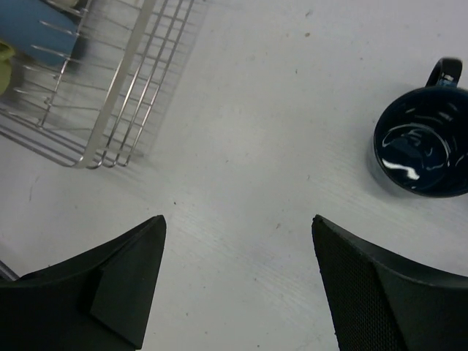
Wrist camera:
Q1. How far in front of the tool tip does the blue cup seen at 34,28 sit along the gripper's axis, ignoring sideways offset (centimetres)? Tell me briefly.
A1. Still 30.6 centimeters.

Q2. How far off is the navy mug seen at 418,151 from the hand's fingertips (centimetres)? Tell me briefly.
A2. I estimate 23.7 centimeters.

Q3. In this wrist-cam shot, is the blue cup seen at 34,28 on the left or the right side of the fingers? Tell me briefly.
A3. Pretty sure it's left.

